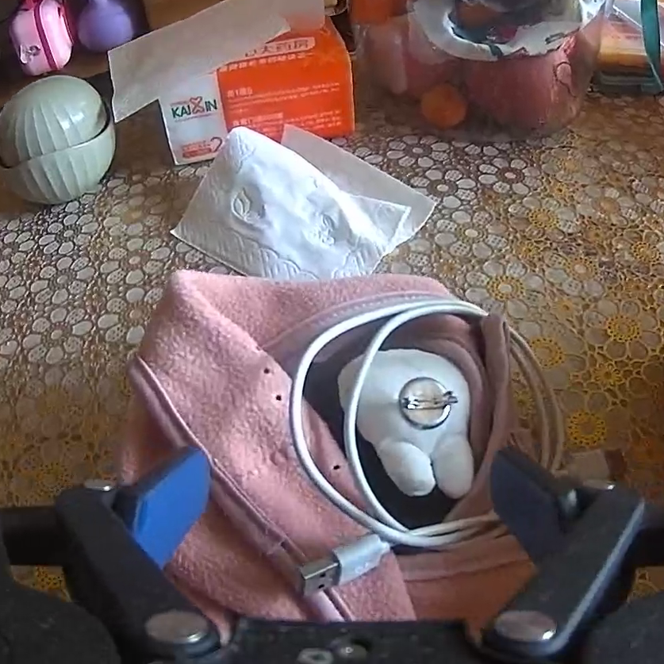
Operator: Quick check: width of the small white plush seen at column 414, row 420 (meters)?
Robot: 0.037m
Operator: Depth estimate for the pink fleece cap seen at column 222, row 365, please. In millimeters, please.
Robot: It's about 190mm away.
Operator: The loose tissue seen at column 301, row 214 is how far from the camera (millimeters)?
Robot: The depth is 320mm.
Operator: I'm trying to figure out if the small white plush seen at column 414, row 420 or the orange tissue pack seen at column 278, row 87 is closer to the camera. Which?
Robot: I'd say the small white plush.
